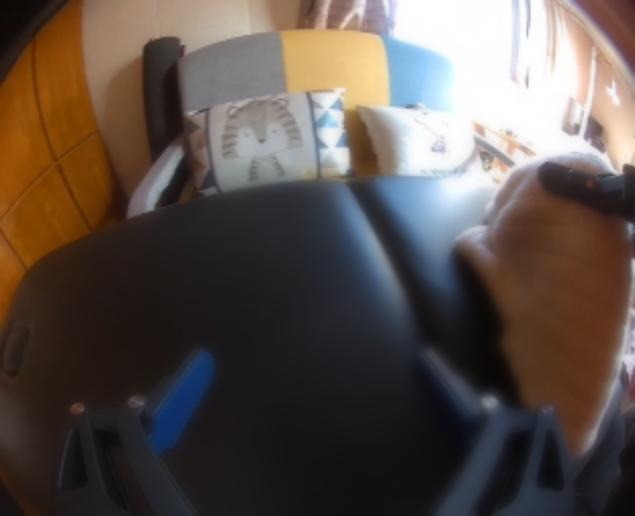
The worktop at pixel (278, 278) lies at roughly 25.6 cm from the camera.
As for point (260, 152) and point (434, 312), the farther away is point (260, 152).
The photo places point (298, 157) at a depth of 67.3 cm.
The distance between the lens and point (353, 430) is 15.9 cm.
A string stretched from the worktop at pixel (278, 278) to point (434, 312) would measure 16.8 cm.
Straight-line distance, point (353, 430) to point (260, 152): 70.9 cm.
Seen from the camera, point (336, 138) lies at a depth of 67.9 cm.
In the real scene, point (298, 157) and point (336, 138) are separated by 14.4 cm, point to point.
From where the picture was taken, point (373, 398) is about 17.5 cm away.
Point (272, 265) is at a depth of 26.8 cm.
